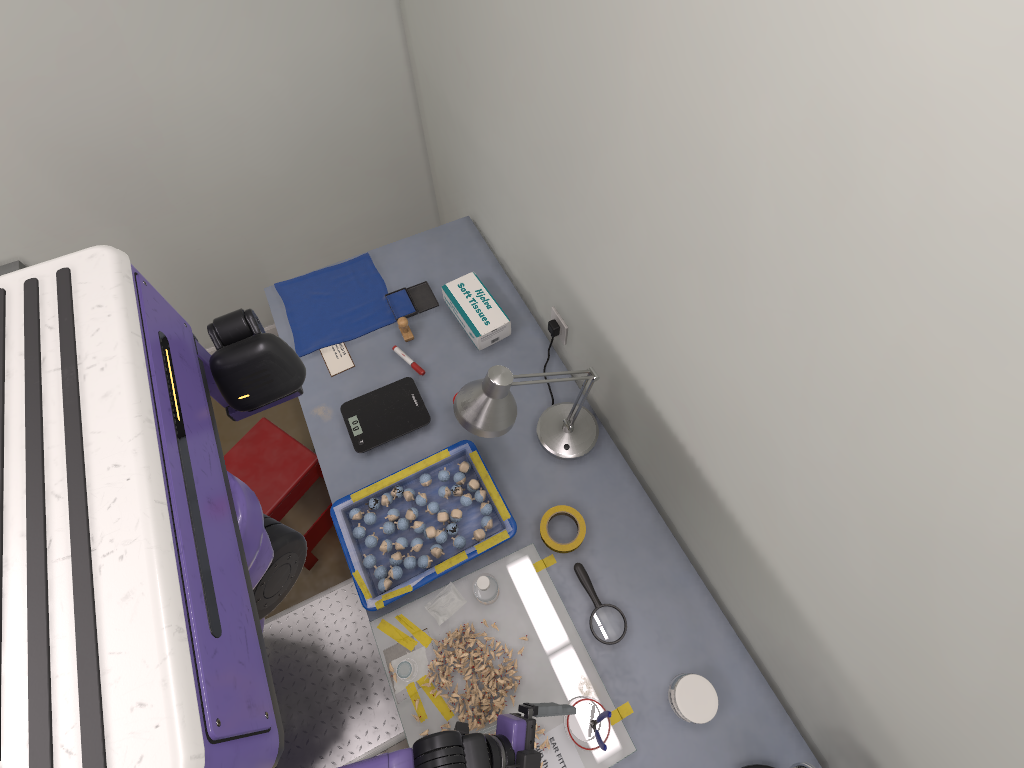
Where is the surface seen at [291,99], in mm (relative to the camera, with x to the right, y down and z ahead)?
(-730, -942, 1698)

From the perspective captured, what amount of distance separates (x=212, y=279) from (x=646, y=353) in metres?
1.87

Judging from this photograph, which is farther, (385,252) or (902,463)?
(385,252)

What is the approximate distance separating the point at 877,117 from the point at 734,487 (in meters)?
0.64

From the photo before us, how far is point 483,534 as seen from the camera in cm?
124.9

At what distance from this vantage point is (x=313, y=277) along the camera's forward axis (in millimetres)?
1704

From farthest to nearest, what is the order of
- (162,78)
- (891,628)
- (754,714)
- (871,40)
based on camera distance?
(162,78), (754,714), (891,628), (871,40)

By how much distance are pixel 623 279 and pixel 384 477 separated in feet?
2.54

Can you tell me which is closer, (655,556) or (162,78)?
(655,556)

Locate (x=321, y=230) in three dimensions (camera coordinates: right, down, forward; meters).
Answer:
(-0.798, -0.643, 2.145)

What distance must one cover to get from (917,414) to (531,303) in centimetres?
116.7

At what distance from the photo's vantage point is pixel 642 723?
107.6cm

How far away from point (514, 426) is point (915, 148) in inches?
42.86

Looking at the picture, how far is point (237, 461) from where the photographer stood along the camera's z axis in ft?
5.61

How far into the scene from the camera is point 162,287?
202.6 cm

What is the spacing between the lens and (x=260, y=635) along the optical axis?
1.494 feet

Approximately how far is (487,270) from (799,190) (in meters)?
1.23

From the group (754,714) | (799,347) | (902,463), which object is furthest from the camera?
(754,714)

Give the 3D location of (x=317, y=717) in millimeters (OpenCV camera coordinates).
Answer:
(-595, 1020, 1568)

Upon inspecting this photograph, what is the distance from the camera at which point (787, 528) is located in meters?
0.83

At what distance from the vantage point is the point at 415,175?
7.016 feet

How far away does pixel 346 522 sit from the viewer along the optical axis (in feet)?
4.18

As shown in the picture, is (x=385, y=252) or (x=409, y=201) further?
(x=409, y=201)
